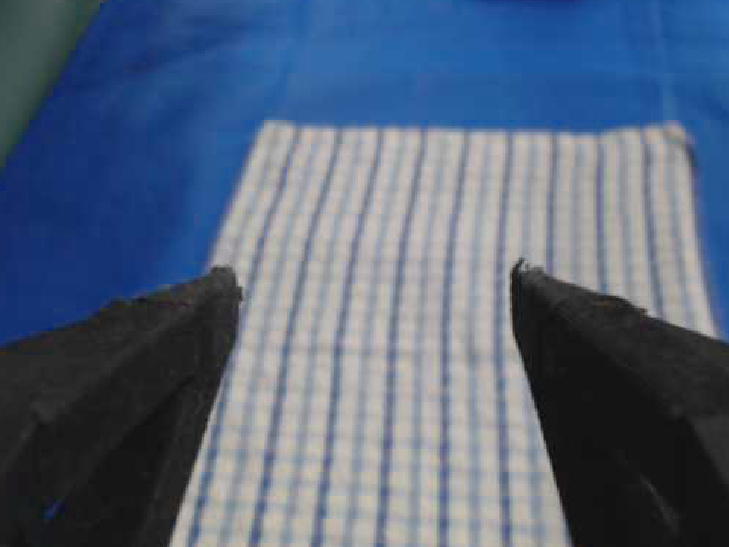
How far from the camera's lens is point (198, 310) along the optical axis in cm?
13.8

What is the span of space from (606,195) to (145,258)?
0.858ft

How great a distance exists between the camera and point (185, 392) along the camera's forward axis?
14.2cm

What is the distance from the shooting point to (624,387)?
10.6cm

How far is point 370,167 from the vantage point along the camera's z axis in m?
0.562

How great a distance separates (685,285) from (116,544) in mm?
403

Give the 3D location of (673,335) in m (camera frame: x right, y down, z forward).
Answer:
(0.040, 0.008, 0.120)

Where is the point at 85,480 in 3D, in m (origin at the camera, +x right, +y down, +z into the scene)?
(-0.030, 0.022, 0.102)

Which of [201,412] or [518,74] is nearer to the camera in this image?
[201,412]

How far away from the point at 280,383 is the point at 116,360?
343 millimetres

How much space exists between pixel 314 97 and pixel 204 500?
11.90 inches

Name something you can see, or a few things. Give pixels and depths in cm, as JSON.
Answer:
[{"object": "towel", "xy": [455, 351], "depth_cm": 45.8}]

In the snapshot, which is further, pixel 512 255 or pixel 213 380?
pixel 512 255

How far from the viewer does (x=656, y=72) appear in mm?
609

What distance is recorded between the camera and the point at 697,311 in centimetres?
46.3

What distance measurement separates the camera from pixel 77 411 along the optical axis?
0.098m

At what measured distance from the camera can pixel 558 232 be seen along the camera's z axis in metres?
0.511

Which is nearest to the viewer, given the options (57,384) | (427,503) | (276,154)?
(57,384)
